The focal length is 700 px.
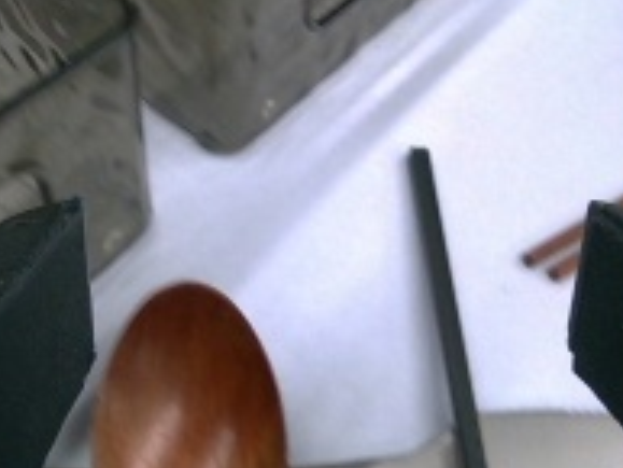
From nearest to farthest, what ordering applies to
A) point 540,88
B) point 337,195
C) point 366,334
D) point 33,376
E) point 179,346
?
point 33,376 → point 179,346 → point 366,334 → point 337,195 → point 540,88

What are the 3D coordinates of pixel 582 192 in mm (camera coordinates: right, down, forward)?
(87, -14, 231)

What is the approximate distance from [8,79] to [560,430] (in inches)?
7.29

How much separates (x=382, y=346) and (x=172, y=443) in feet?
0.209

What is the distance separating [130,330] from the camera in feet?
0.526

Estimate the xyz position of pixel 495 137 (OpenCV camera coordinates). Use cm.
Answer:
(6.2, -3.3, 23.9)

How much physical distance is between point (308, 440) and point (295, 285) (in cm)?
4.4

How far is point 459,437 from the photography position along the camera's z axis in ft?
0.580

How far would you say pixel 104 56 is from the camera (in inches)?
5.48

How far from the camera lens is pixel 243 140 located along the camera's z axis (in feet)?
0.718

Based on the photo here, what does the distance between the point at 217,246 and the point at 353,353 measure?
0.049 metres

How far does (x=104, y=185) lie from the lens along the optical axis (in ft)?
0.551

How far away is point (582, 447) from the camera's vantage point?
17.8 centimetres

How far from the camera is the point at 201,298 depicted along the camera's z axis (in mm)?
164

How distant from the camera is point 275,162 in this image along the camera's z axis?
223 mm

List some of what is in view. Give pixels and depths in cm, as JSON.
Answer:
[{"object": "wooden spoon", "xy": [185, 434], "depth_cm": 15.8}, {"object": "black chopstick", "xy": [453, 330], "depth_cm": 19.5}, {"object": "knife", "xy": [489, 450], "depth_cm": 17.6}]

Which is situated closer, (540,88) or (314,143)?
(314,143)

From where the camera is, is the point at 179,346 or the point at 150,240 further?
the point at 150,240
